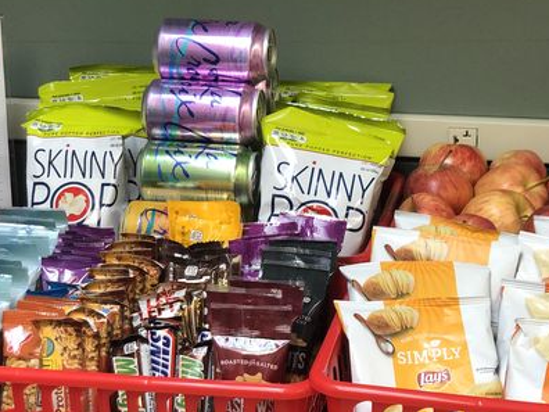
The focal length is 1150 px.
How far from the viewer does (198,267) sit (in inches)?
57.2

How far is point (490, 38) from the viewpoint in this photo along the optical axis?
71.6 inches

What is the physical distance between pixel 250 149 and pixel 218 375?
51 cm

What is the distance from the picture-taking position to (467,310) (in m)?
1.30

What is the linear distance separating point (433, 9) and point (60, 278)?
0.76 metres

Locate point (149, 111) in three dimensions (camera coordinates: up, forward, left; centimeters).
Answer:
(14, 169, 18)

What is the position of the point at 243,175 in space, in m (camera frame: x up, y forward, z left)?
(0.04, 1.66, 0.04)

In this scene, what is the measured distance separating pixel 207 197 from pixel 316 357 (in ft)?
1.49

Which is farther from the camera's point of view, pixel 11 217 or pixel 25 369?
pixel 11 217

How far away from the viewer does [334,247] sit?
1479 millimetres

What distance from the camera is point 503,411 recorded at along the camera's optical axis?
116cm

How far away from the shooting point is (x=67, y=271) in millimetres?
1459

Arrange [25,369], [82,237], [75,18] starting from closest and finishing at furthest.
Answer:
[25,369]
[82,237]
[75,18]

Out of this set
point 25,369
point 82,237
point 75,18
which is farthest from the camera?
point 75,18

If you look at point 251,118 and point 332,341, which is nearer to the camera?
point 332,341

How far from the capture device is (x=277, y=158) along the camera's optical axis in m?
1.68

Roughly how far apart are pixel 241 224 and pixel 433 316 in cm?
43

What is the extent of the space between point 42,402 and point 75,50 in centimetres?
85

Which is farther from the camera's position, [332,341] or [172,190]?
[172,190]

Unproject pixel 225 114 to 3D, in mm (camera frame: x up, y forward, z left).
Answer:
(132, 1658, 71)

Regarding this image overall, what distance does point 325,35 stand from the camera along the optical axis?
1.88m

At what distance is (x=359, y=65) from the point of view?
1881 millimetres

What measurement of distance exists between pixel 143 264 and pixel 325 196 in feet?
1.08
